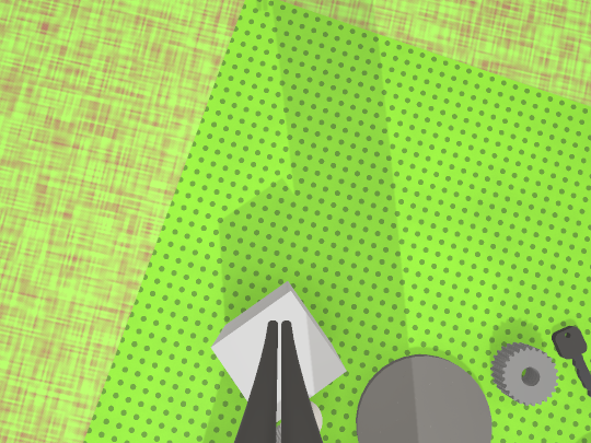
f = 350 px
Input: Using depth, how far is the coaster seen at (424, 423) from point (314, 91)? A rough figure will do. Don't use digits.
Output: two hundred forty-six millimetres
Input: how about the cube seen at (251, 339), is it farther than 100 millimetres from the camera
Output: yes
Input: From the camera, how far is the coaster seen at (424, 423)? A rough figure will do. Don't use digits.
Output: two hundred forty millimetres
